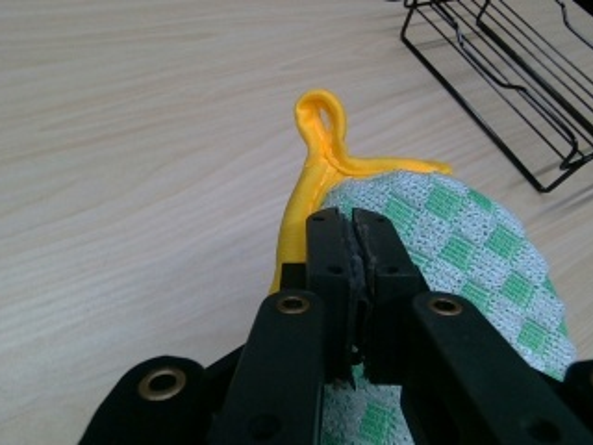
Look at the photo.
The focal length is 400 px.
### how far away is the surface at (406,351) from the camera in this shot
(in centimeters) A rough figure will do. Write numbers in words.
eight centimetres

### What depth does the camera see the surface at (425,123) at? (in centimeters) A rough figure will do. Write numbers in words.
thirty-three centimetres

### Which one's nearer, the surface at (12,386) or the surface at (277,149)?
the surface at (12,386)

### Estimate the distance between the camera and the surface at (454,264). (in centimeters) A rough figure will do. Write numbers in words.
thirteen centimetres

